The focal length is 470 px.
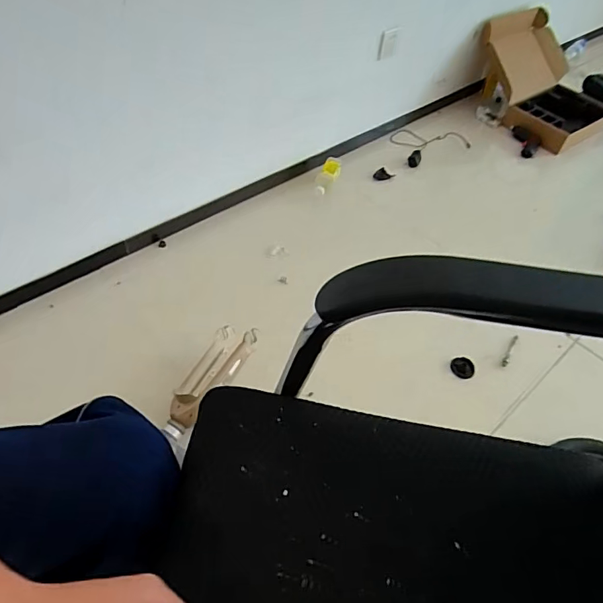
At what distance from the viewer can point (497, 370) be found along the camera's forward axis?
43.55 inches

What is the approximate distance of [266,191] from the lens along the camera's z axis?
1439 mm

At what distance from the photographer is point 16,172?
0.818m

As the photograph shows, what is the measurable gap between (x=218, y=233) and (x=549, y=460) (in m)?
1.041

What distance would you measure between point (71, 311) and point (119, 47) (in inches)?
26.86

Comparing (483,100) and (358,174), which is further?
(483,100)

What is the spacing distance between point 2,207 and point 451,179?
1.321 m

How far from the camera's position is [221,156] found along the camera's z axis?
120.1 centimetres

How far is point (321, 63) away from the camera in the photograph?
1214 millimetres

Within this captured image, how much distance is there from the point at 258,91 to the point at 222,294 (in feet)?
1.603

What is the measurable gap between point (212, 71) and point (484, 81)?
154.1 centimetres

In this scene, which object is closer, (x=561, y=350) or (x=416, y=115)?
(x=561, y=350)

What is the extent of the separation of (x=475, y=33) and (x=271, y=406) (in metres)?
1.745

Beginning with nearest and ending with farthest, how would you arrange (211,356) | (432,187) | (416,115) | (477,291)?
(477,291) < (211,356) < (432,187) < (416,115)

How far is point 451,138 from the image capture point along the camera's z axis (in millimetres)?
1755

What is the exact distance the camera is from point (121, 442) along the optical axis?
397 millimetres

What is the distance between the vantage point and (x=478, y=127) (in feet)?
5.924

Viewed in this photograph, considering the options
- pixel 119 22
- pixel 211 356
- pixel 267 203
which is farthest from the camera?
pixel 267 203

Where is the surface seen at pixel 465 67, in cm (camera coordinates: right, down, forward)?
(64.2, -92.0, 183.8)

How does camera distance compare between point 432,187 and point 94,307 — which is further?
point 432,187

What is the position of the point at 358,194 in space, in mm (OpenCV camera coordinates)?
(182, -343, 1493)

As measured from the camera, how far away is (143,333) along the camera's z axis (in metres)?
1.111

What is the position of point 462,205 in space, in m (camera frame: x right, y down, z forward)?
(0.523, -0.311, 1.529)
